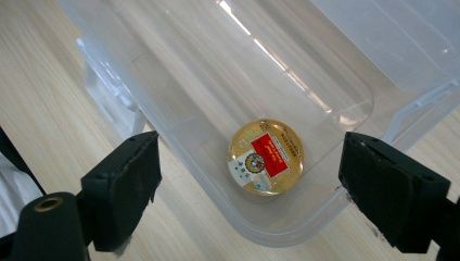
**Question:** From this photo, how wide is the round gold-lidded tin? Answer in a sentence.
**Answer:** The breadth of the round gold-lidded tin is about 6.7 cm.

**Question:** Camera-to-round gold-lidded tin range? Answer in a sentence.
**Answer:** From where the picture was taken, the round gold-lidded tin is about 21.2 cm away.

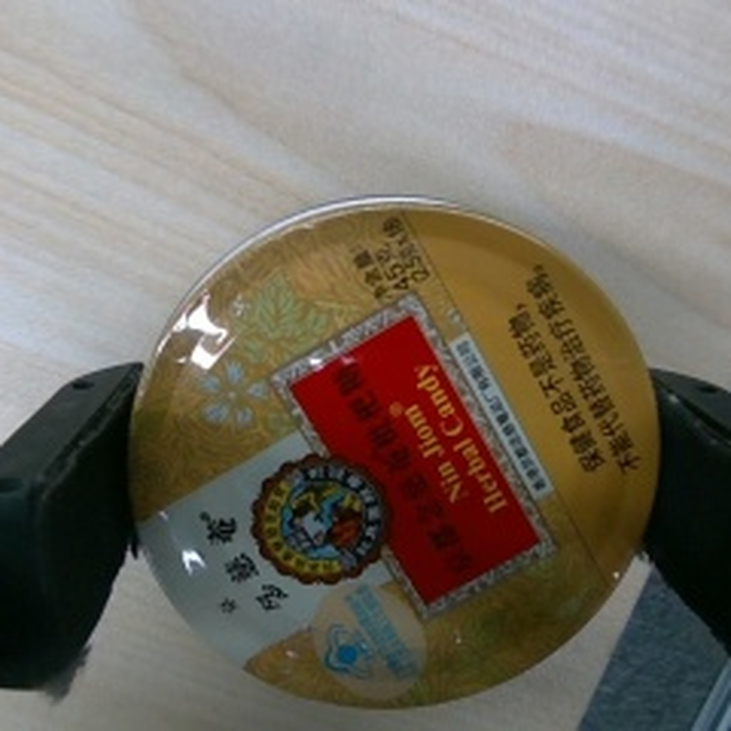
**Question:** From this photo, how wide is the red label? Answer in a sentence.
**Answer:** The breadth of the red label is about 1.3 cm.

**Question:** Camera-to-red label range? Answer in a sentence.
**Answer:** From where the picture was taken, the red label is about 7.3 cm away.

